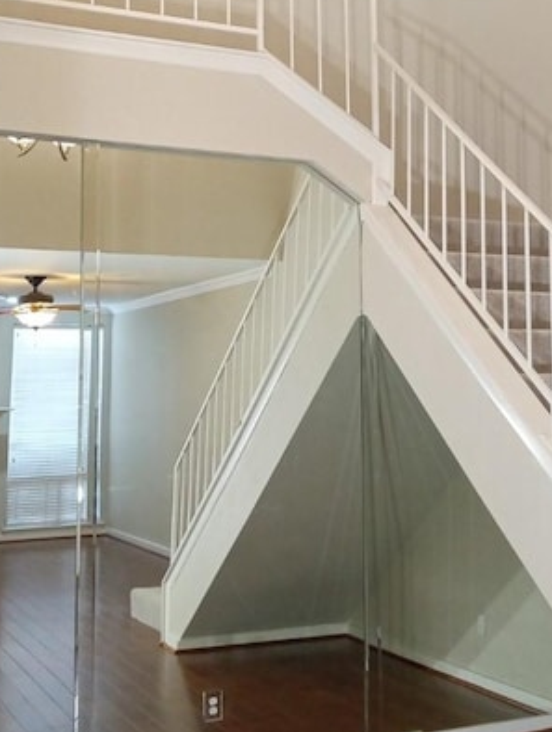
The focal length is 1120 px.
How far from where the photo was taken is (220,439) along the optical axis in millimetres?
4784

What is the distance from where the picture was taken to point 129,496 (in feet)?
14.8

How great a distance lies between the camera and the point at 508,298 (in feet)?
14.7

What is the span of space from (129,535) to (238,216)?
1.37 meters

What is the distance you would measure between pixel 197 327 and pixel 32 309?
0.66 m

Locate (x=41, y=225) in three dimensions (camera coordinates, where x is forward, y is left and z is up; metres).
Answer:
(4.43, 0.90, 0.55)

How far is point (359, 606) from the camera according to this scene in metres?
4.95

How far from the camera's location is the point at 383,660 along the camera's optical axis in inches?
195

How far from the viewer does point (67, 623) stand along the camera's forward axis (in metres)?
4.42

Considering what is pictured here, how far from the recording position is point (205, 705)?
4.73 m

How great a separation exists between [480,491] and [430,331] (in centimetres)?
65

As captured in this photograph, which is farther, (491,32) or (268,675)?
(491,32)

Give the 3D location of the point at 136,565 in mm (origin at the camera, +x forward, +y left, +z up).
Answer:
(4535, 539, -780)

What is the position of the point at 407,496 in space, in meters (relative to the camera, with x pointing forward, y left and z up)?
(5.00, -0.59, -0.58)

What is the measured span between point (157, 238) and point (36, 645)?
5.34ft

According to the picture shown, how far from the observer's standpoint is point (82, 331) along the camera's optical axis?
4451 millimetres

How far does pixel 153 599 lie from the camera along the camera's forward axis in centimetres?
460

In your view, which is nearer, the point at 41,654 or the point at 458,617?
the point at 41,654

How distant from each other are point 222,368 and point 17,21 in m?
1.60

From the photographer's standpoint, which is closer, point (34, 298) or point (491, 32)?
point (34, 298)

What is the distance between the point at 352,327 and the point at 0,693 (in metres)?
1.97
